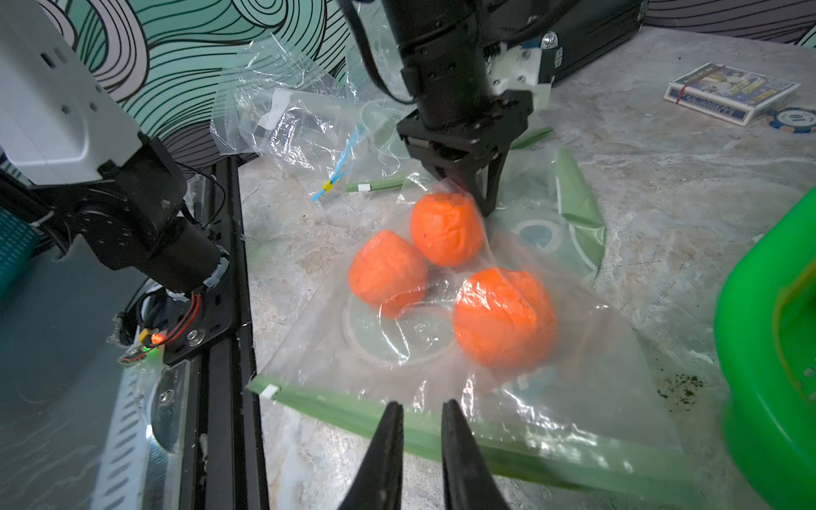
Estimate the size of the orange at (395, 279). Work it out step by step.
Real span ≈ 6.3 cm
Edges: (359, 250), (421, 300)
Span in the image = sqrt((421 - 359)^2 + (300 - 250)^2) = 80 px
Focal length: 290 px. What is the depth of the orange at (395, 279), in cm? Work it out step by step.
Depth = focal length * real span / span in the image = 290 * 6.3 / 80 = 22.8 cm
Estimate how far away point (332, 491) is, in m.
0.185
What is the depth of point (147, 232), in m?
0.241
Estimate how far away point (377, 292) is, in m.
0.217
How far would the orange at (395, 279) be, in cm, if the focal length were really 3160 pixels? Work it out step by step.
Depth = focal length * real span / span in the image = 3160 * 6.3 / 80 = 248.8 cm
